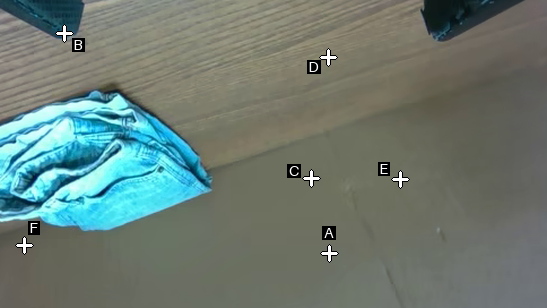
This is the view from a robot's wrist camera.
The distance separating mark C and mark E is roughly 14.5 cm.
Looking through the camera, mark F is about 59.7 cm away.
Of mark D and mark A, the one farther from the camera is mark A.
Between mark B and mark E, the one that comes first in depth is mark B.
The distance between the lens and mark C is 61.9 cm.
